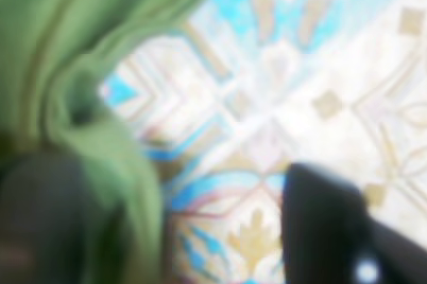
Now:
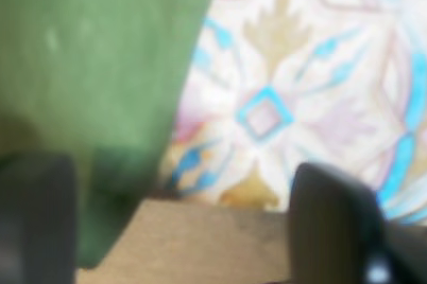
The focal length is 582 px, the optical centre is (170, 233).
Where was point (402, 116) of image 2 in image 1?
out of view
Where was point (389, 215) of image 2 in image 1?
out of view
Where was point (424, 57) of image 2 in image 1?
hidden
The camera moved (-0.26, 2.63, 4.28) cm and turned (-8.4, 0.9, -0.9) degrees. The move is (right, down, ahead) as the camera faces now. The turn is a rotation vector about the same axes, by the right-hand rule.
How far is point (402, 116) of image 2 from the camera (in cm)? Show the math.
In image 1: out of view, so can't triangulate
Depth: about 15.9 cm
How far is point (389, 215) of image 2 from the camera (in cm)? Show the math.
In image 1: out of view, so can't triangulate
Depth: about 17.1 cm
